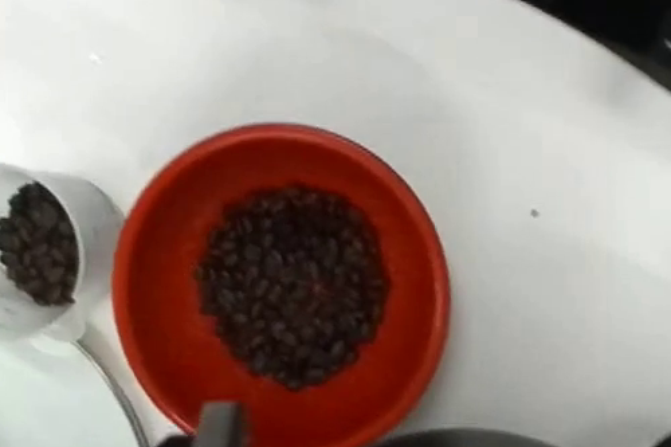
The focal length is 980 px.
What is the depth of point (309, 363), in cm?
47.9
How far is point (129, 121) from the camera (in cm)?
52.0
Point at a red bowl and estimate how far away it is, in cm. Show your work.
Location: (312, 423)
Edges: (126, 223), (438, 359)
Size in the image = sqrt((438 - 126)^2 + (359 - 223)^2) = 340 px
True size ≈ 15.1 cm
Distance = focal length * true size / size in the image = 980 * 15.1 / 340 = 43.5 cm
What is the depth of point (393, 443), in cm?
47.8
